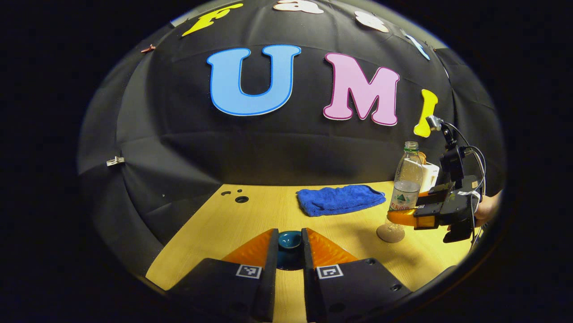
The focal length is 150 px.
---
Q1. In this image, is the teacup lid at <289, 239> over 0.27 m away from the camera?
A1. No.

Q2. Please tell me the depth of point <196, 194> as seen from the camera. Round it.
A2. 0.57 m.

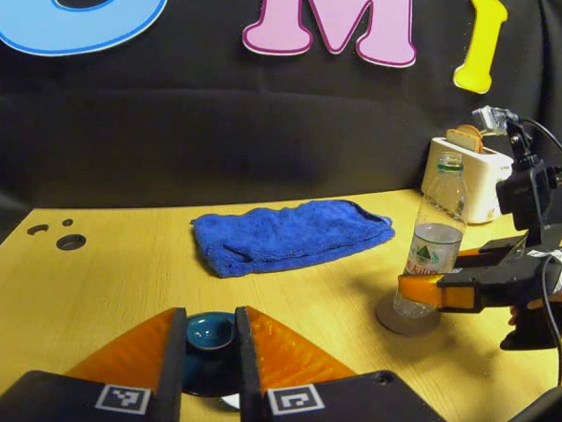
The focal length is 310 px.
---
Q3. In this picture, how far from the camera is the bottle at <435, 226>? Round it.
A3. 0.30 m.

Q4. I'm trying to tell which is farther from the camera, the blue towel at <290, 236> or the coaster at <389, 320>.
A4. The blue towel.

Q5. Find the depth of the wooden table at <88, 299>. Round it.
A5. 0.33 m.

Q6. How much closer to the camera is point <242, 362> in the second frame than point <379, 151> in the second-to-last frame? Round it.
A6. 0.44 m.

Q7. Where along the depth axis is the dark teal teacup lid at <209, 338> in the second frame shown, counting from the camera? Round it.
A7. 0.13 m.

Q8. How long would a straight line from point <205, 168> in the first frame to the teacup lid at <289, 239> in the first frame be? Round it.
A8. 0.57 m.

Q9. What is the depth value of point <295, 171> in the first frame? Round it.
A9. 0.59 m.

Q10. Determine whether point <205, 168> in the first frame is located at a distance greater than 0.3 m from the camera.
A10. Yes.

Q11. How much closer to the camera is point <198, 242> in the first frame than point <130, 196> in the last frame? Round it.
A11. 0.26 m.

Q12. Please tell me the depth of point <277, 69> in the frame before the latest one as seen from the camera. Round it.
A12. 0.38 m.

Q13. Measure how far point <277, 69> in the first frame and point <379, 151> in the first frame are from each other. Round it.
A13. 0.55 m.

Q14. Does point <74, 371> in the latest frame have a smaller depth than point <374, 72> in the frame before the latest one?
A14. Yes.

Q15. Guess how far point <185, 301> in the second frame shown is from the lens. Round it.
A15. 0.37 m.

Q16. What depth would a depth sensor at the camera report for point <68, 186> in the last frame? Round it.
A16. 0.46 m.

